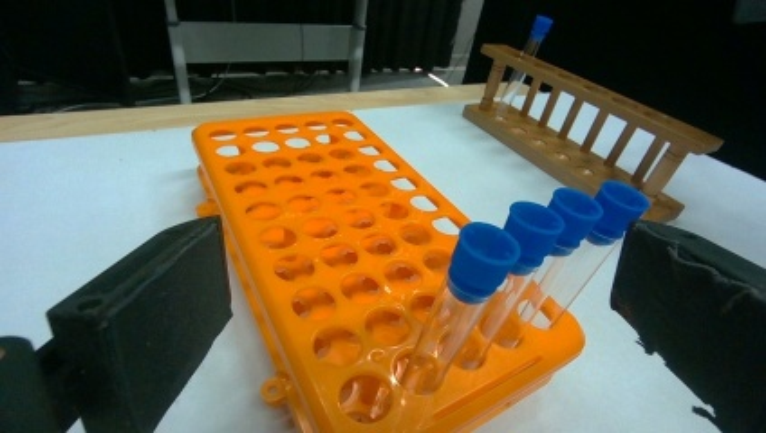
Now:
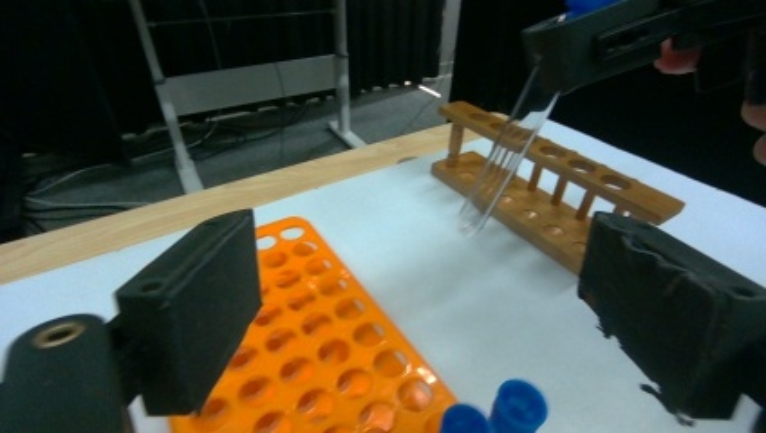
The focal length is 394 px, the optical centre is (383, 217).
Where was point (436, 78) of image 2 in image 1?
[446, 69]
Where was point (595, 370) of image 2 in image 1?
hidden
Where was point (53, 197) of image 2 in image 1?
hidden
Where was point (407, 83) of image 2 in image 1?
[417, 70]
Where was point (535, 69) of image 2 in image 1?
moved
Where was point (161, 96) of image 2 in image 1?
[173, 39]
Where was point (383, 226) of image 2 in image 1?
[418, 148]
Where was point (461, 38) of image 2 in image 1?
[482, 25]
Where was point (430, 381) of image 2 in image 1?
hidden
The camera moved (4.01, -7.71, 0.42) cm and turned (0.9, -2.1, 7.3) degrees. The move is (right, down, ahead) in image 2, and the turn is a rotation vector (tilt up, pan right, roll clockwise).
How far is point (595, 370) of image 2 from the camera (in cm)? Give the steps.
In image 1: hidden, so can't triangulate
Depth by eye ≈ 26.7 cm
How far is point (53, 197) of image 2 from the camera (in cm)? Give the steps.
In image 1: hidden, so can't triangulate
Depth by eye ≈ 151.7 cm
